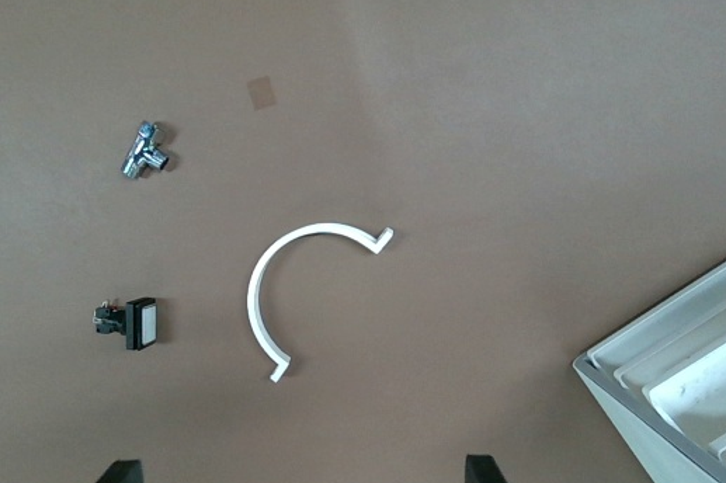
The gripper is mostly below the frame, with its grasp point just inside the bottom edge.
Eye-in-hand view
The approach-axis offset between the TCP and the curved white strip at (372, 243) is 39.3 centimeters.
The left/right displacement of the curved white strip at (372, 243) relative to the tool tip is 4.1 centimeters to the right.
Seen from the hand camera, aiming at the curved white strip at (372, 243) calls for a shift up.
